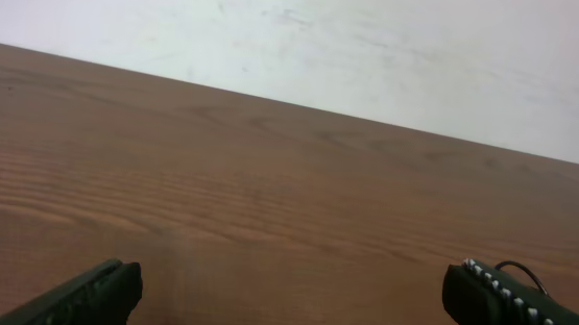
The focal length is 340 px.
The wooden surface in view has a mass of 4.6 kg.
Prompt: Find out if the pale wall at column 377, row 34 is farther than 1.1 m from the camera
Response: No

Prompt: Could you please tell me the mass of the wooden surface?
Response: 4.6 kg

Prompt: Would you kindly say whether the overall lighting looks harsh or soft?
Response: Soft

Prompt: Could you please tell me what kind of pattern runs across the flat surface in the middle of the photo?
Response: Wood grain

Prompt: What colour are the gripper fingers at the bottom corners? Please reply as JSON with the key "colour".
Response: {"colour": "black"}

